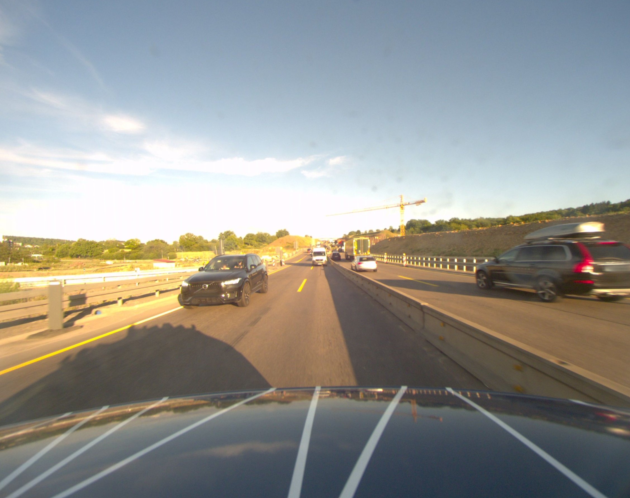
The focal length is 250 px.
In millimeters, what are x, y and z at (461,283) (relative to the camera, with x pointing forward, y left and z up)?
(13335, -7759, -1845)

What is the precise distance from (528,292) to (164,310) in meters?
11.9

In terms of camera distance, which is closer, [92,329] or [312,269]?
[92,329]

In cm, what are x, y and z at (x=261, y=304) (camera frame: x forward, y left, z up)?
(903, 193, -200)

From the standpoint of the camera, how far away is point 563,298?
6.54 metres

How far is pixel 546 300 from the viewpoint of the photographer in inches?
326

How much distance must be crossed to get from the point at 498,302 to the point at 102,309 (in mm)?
13826

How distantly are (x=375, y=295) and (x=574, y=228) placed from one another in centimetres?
2318

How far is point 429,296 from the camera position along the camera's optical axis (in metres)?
9.60

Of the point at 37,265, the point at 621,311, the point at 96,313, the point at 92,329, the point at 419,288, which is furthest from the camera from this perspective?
the point at 37,265

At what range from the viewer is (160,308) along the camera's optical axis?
29.9 ft

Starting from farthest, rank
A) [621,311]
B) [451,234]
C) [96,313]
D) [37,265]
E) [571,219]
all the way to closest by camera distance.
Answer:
1. [37,265]
2. [451,234]
3. [571,219]
4. [96,313]
5. [621,311]

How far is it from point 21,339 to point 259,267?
669cm

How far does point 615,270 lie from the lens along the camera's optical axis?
18.0 feet

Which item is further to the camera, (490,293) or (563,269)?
(490,293)

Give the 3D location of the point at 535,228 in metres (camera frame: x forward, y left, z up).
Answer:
(24.98, -21.80, 1.98)

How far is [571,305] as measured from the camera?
7.40m

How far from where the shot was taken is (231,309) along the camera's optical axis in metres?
8.40

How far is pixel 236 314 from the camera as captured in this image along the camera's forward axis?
7.58 m

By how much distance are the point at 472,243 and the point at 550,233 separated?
1005 centimetres

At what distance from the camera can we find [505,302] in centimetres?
818

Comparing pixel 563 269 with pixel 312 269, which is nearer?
pixel 563 269

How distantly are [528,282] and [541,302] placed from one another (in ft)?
3.55
